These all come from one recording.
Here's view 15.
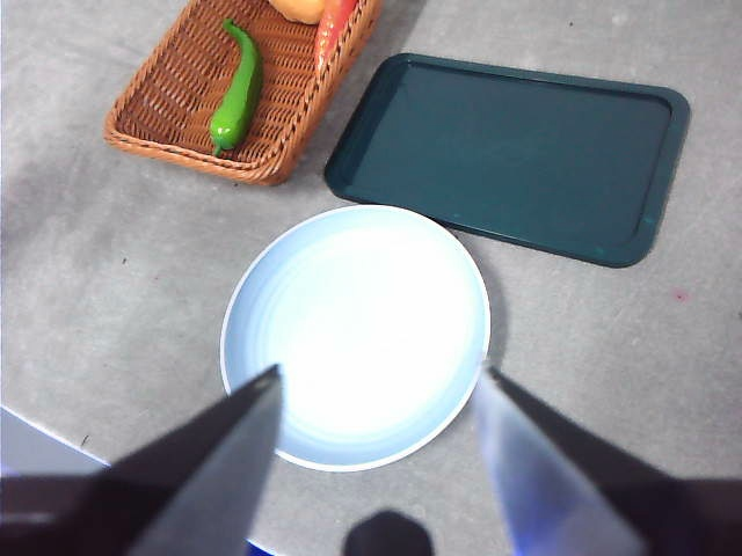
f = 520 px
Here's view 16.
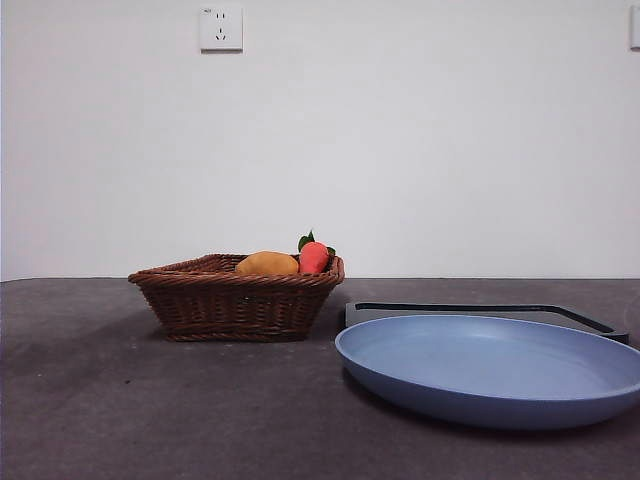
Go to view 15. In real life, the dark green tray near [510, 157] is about 0.265 meters long.
